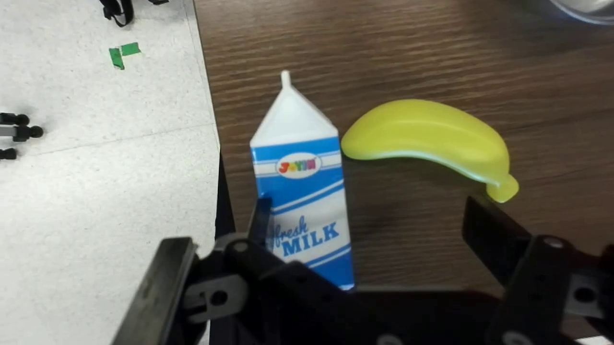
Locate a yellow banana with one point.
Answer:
(427, 132)

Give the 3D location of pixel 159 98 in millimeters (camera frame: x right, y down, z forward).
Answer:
(-373, -188, 891)

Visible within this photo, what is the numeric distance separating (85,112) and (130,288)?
0.496 metres

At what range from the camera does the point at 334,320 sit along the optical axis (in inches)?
3.01

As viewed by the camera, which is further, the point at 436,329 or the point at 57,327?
the point at 57,327

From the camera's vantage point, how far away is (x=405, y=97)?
194 mm

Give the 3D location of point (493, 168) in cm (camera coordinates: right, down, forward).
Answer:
(9.2, -0.2, 17.4)

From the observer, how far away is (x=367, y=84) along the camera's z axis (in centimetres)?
19.2

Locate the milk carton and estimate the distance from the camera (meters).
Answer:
(307, 192), 0.159 meters

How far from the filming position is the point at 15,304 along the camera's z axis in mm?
990

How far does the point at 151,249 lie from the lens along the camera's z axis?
0.977 meters

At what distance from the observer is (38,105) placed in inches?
34.08

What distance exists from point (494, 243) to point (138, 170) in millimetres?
944

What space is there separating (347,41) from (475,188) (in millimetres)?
113

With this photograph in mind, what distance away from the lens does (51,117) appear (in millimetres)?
875

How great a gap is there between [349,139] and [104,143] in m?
0.898

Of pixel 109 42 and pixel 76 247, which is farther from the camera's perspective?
pixel 76 247

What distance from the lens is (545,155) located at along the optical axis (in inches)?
8.13

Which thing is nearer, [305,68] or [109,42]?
[305,68]
